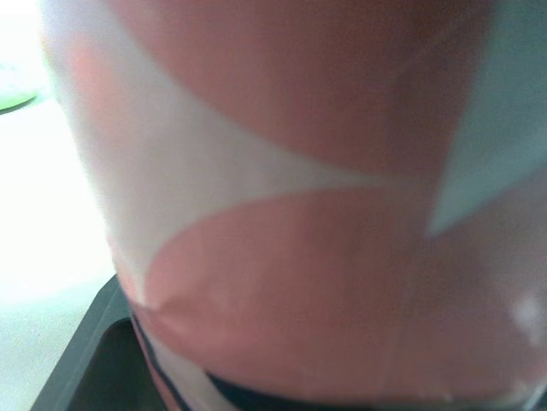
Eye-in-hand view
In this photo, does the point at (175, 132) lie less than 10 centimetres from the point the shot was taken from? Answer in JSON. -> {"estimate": true}
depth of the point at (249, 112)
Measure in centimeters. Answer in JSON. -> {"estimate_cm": 7.4}
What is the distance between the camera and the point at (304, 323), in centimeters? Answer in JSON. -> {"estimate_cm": 6.6}
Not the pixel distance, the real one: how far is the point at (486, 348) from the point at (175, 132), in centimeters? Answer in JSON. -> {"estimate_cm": 8.3}
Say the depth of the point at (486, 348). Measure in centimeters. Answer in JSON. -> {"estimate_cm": 6.9}
